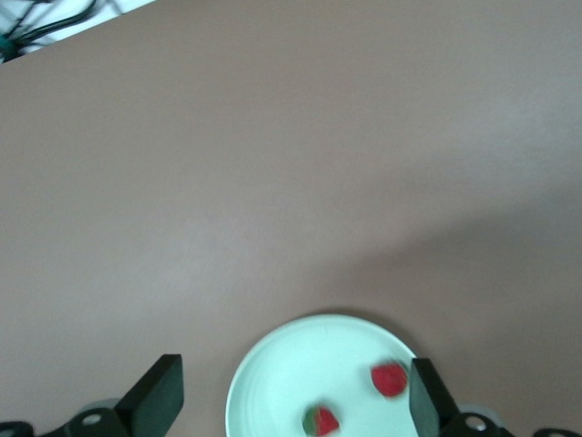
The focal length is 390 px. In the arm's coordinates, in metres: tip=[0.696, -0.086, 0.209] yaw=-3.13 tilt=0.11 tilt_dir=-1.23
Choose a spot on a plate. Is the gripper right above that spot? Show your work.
Plate: pixel (269, 389)
Going straight down, the gripper lands at: (320, 300)
Offset right in the image ≈ -0.051 m
Offset up in the image ≈ -0.086 m
Image right, in the arm's axes = (cos(yaw), sin(yaw)) = (cos(-3.13), sin(-3.13)) = (-1.000, -0.012)
Image up, in the arm's axes = (-sin(yaw), cos(yaw)) = (0.012, -1.000)
Move = offset right × image right + offset up × image up = -0.051 × (-1.000, -0.012) + (-0.086) × (0.012, -1.000) = (0.050, 0.087) m
Target = tip + move = (0.696, -0.086) + (0.050, 0.087) = (0.746, 0.001) m
Length of the move = √(0.050² + 0.087²) = 0.100 m
Lined up (within 0.02 m)? 0.100 ≥ 0.02, so no
